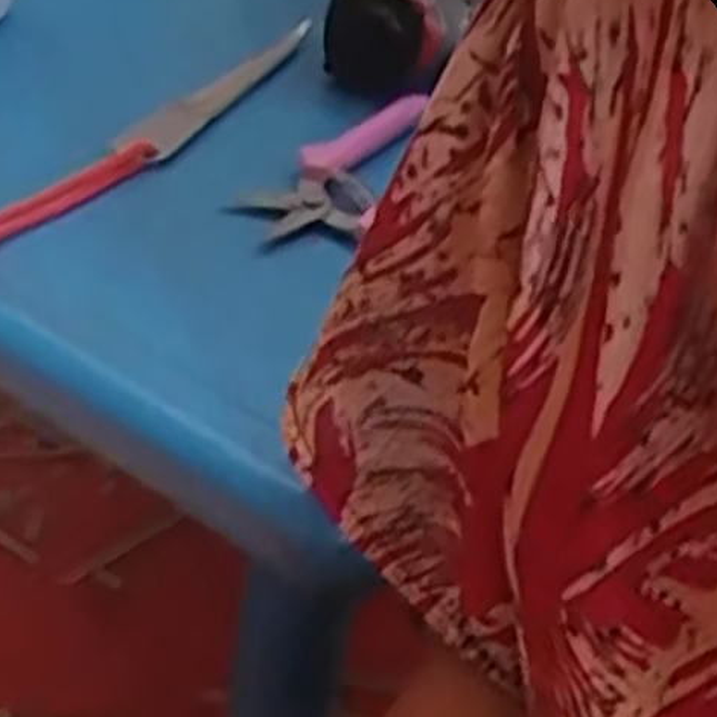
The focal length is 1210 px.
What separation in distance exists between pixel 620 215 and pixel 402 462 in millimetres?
132

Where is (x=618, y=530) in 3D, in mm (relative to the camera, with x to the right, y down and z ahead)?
(53, 35, 254)

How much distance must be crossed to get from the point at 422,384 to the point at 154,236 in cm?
22.4

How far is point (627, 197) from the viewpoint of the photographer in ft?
0.80

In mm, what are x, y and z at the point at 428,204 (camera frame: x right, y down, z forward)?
(18, -40, 316)

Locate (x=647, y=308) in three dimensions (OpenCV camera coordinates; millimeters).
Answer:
(57, -10, 244)

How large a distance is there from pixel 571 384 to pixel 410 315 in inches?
3.13

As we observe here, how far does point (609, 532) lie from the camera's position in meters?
0.26

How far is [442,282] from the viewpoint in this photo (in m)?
0.33

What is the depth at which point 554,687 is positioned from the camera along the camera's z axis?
273mm

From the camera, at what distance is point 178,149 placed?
592 mm

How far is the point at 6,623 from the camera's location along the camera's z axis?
39.10 inches

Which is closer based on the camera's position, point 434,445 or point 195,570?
point 434,445

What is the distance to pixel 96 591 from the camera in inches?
40.81

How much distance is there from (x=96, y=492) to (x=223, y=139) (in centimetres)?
60.2

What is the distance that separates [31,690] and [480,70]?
83.5 cm

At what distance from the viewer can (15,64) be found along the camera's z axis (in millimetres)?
736

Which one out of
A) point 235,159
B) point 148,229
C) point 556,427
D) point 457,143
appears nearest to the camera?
point 556,427

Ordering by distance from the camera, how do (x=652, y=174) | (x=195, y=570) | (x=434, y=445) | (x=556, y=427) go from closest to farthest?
(x=652, y=174) < (x=556, y=427) < (x=434, y=445) < (x=195, y=570)

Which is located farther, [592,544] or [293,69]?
[293,69]

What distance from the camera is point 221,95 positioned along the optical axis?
2.089 feet

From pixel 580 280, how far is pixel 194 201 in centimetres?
32.2

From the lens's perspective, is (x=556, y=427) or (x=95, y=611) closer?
(x=556, y=427)
